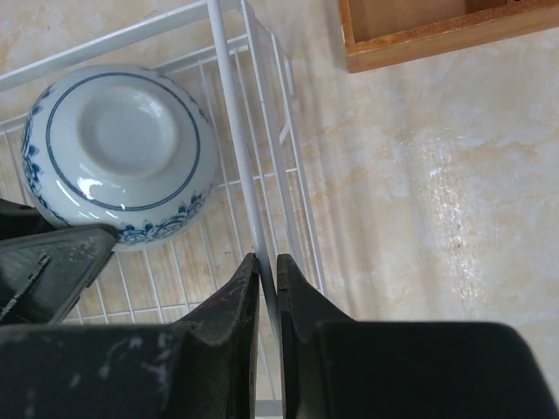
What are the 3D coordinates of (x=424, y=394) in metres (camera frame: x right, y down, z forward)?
(0.013, 0.016, 0.030)

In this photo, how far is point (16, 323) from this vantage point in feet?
0.584

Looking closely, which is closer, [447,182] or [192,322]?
[192,322]

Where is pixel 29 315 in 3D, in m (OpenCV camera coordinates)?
(-0.132, 0.054, 0.178)

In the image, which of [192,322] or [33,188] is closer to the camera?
[192,322]

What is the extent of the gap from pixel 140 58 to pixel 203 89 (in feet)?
0.217

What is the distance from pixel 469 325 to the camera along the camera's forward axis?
3.5cm

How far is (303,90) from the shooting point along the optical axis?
0.261 metres

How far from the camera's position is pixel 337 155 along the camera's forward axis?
26.2cm

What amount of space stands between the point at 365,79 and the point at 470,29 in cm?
7.3

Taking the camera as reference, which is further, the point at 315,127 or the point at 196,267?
the point at 196,267

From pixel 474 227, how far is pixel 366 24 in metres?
0.165

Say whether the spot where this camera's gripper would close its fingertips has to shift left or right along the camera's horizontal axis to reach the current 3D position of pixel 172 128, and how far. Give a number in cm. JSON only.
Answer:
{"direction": "left", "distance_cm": 5.2}

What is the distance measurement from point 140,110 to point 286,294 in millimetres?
128

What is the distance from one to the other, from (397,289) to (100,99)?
236 millimetres

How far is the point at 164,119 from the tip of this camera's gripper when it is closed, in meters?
0.093

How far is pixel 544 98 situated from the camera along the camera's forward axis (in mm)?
224

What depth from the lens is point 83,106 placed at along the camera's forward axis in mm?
160

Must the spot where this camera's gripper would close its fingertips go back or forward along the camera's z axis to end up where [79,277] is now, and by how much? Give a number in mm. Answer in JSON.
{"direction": "forward", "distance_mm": 30}

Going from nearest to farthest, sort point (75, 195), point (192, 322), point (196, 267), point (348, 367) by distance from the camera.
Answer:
point (348, 367) < point (192, 322) < point (75, 195) < point (196, 267)

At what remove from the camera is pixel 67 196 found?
6.41 inches

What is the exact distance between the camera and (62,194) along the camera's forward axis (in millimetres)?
163

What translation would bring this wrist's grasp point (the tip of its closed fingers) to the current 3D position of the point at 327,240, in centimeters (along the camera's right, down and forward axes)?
(4.2, 0.2, 12.5)

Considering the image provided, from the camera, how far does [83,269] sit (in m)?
0.178

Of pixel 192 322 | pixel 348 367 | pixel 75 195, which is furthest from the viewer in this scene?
pixel 75 195

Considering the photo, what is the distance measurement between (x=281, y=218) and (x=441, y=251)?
12.5 cm

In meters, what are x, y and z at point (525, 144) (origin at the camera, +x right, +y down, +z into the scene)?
(0.168, -0.046, 0.231)
